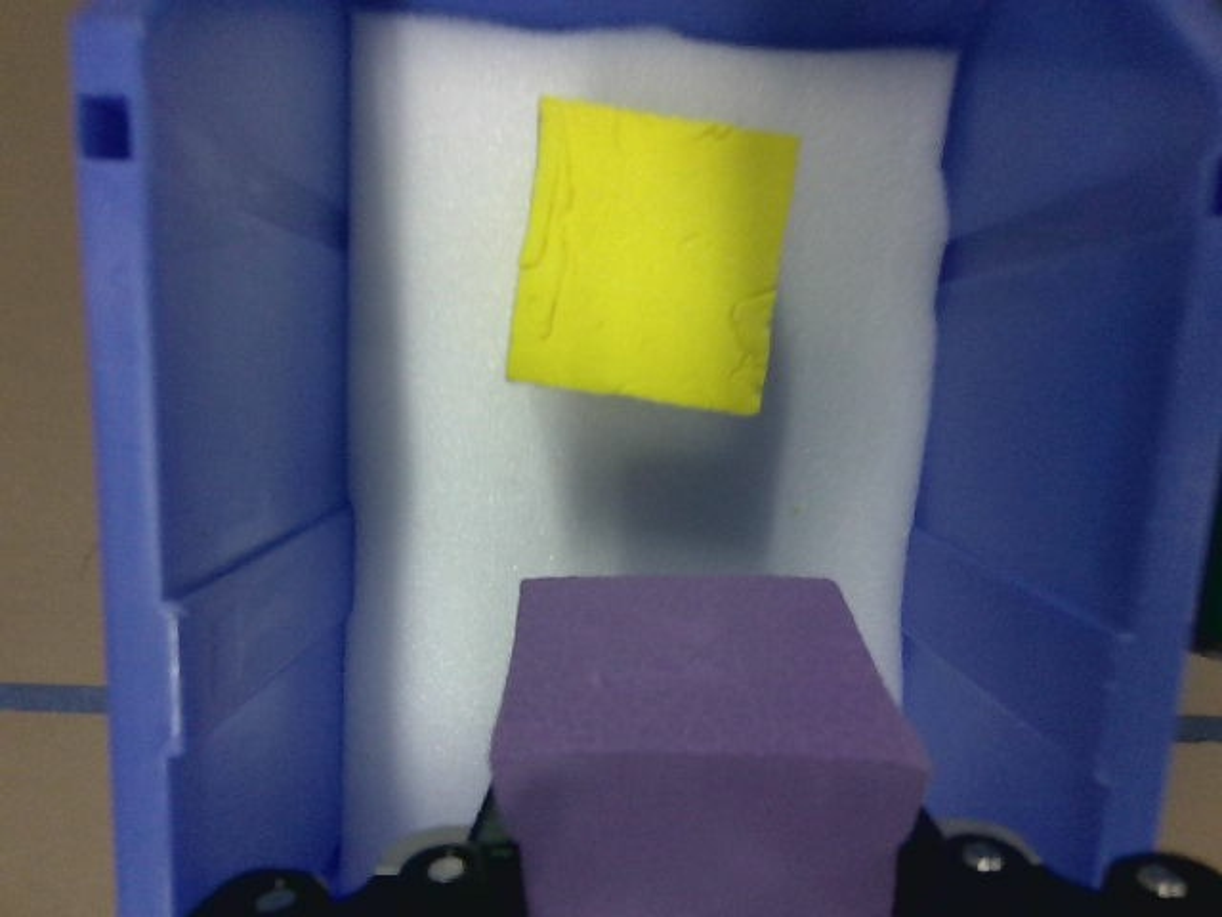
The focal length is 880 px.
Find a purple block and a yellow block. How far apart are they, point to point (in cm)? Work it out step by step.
Purple block: at (707, 753), depth ≈ 10.7 cm
Yellow block: at (659, 214), depth ≈ 19.5 cm
Difference across the image ≈ 9.0 cm
Depth difference = 19.5 - 10.7 = 8.8 cm
Distance = sqrt(difference across the image^2 + depth difference^2) = sqrt(9.0^2 + 8.8^2) = 12.6 cm
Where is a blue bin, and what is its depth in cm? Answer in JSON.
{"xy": [1072, 478], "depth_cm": 18.7}
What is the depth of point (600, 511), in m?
0.264
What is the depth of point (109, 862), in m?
0.309
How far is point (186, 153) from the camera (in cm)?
16.2
